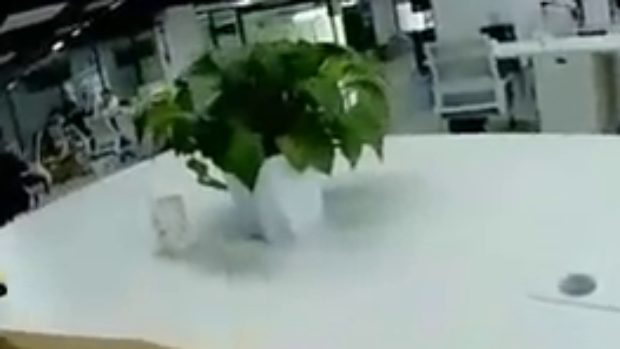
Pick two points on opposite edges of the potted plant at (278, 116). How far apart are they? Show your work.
Real size: about 22.2 cm
Opposite edges: (217, 54), (330, 168)
Apparent size = sqrt((330 - 217)^2 + (168 - 54)^2) = 161 px
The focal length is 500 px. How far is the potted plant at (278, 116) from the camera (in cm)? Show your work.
Distance = focal length * real size / apparent size = 500 * 22.2 / 161 = 68.9 cm
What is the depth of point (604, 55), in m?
2.866
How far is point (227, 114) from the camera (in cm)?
63.6
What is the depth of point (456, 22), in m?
5.181
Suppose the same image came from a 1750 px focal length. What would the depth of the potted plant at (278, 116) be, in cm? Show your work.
Distance = focal length * real size / apparent size = 1750 * 22.2 / 161 = 241.3 cm
